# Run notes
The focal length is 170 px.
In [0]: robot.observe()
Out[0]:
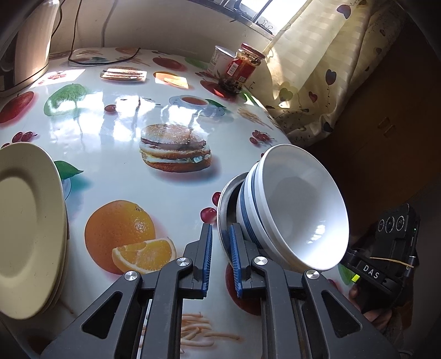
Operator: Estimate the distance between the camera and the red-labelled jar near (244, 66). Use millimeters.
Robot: 321
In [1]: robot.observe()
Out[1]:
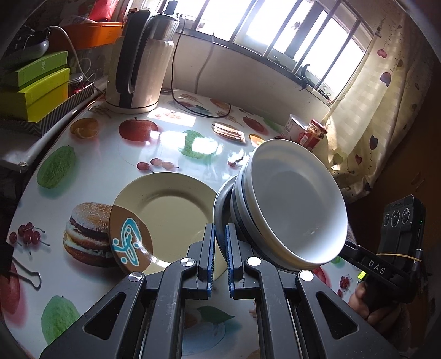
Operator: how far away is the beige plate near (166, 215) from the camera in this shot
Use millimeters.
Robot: 192
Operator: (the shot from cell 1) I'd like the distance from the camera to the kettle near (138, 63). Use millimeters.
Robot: 240
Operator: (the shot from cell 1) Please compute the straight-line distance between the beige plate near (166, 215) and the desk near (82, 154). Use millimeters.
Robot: 184
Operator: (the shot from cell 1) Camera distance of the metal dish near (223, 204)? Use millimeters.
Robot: 131
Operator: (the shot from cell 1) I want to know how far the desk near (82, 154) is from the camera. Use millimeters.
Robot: 210
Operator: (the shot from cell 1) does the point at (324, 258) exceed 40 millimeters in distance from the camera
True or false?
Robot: True.
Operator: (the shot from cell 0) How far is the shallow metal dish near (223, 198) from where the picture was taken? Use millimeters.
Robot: 143
